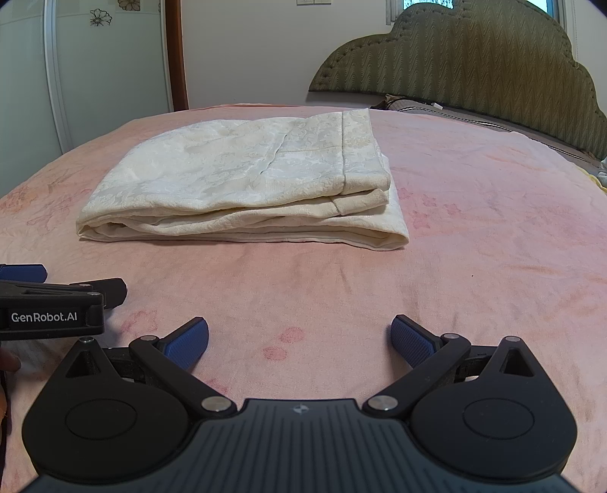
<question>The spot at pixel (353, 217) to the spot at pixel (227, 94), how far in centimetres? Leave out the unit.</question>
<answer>148.1</answer>
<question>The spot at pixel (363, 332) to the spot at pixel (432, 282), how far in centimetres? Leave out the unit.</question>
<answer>6.3</answer>
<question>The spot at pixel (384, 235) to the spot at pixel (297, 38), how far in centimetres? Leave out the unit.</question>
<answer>137.1</answer>
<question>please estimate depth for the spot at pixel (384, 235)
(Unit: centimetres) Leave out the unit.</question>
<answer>19.5</answer>
